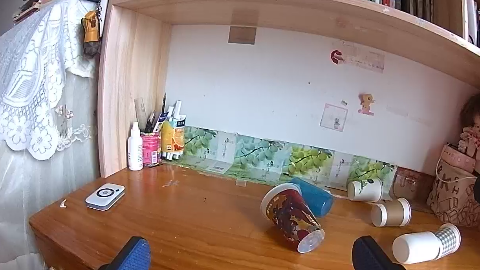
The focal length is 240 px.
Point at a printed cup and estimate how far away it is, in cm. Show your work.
Location: (284, 206)
Endpoints: (270, 189), (319, 243)
Size in the image = sqrt((319 - 270)**2 + (243 - 189)**2) = 73 px
Real size ~ 13.2 cm
Distance = focal length * real size / size in the image = 240 * 13.2 / 73 = 43.4 cm
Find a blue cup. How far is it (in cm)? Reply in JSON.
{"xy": [319, 201], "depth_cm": 50.0}
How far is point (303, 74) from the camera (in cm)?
64.8
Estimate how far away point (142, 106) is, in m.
0.643
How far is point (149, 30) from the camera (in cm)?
57.1
